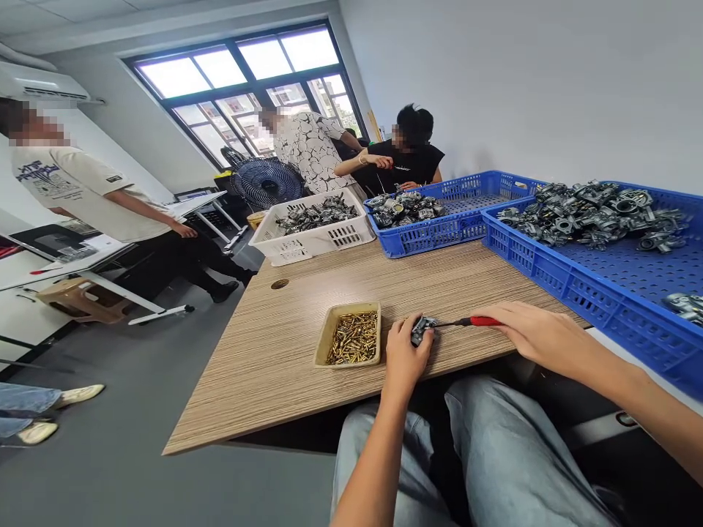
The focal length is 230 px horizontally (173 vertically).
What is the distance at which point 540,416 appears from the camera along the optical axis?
17.70 inches

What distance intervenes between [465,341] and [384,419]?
214 millimetres

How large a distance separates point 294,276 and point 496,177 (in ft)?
3.235

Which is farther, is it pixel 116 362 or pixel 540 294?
pixel 116 362

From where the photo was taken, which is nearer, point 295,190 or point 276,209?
point 276,209

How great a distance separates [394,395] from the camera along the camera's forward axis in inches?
13.54

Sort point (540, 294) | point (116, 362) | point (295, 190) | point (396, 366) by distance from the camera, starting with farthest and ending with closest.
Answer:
1. point (116, 362)
2. point (295, 190)
3. point (540, 294)
4. point (396, 366)

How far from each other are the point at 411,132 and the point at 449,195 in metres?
0.450

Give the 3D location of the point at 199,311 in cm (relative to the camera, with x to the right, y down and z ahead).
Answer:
(-127.2, 55.0, 235.3)

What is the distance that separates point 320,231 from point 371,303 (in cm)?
43.2

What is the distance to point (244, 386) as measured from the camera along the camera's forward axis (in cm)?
51.8

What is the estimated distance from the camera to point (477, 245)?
65.1 centimetres

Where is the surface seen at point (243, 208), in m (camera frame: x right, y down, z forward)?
(-1.850, -1.302, 4.657)

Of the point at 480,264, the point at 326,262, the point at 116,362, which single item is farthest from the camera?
the point at 116,362

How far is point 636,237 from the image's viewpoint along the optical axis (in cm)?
45.7

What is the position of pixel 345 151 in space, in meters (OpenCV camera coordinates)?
(-0.031, -1.164, 1.867)

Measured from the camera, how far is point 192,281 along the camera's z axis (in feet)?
8.393

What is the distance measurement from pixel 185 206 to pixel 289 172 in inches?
85.98

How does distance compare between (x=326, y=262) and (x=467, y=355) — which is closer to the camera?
(x=467, y=355)

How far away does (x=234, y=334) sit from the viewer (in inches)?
26.70

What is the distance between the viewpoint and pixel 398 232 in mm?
675

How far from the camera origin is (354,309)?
21.97 inches

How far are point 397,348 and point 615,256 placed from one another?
604mm
